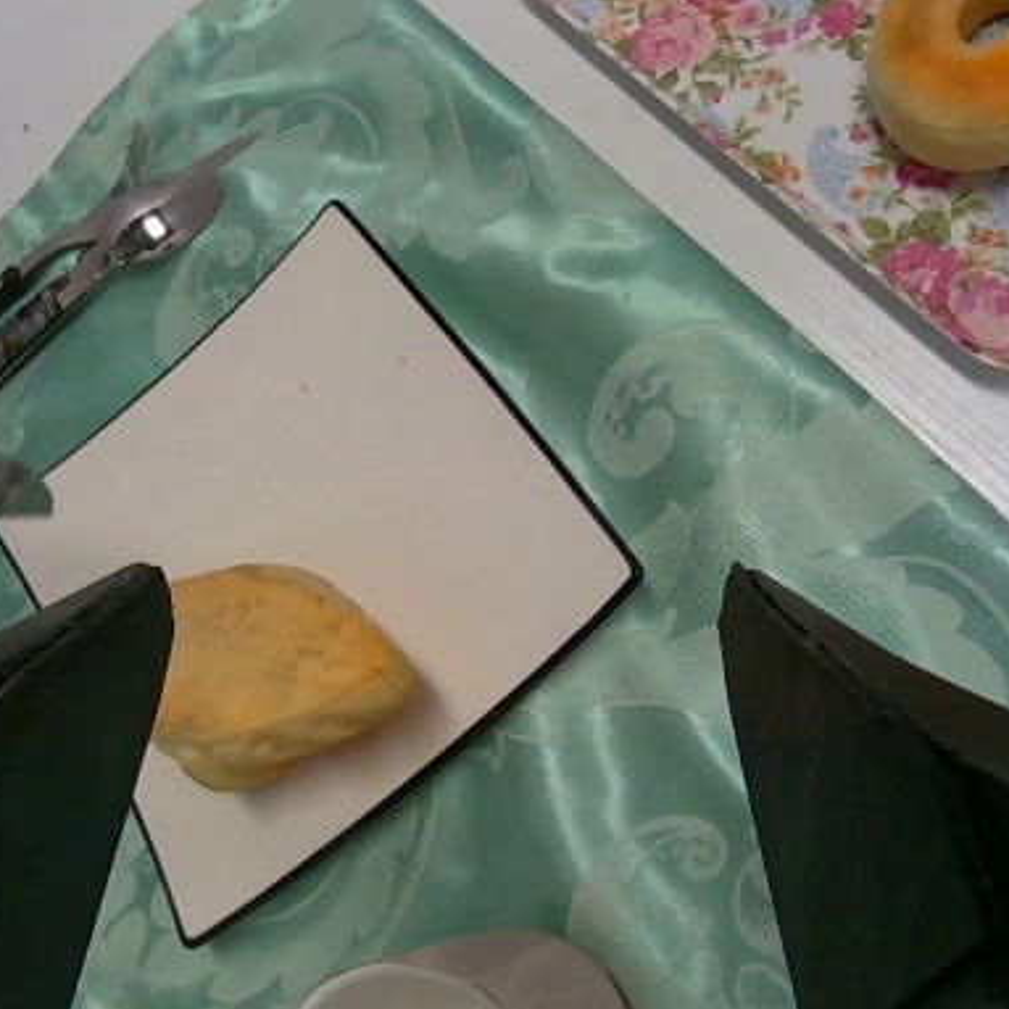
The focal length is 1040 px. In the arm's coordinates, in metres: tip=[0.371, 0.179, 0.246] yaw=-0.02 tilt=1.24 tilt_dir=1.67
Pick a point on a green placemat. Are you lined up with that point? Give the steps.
Green placemat: at (588, 823)
Going straight down, the gripper lands at: (688, 729)
Offset right in the image ≈ -0.034 m
Offset up in the image ≈ -0.030 m
Image right, in the arm's axes = (cos(yaw), sin(yaw)) = (cos(-0.02), sin(-0.02)) = (1.000, -0.020)
Image up, in the arm's axes = (-sin(yaw), cos(yaw)) = (0.020, 1.000)
Move = offset right · image right + offset up · image up = -0.034 · (1.000, -0.020) + (-0.030) · (0.020, 1.000) = (-0.035, -0.029) m
New position = tip + move = (0.371, 0.179) + (-0.035, -0.029) = (0.336, 0.150) m
Distance to move = √((-0.035)² + (-0.029)²) = 0.045 m
Lined up (within 0.02 m)? 0.045 ≥ 0.02, so no
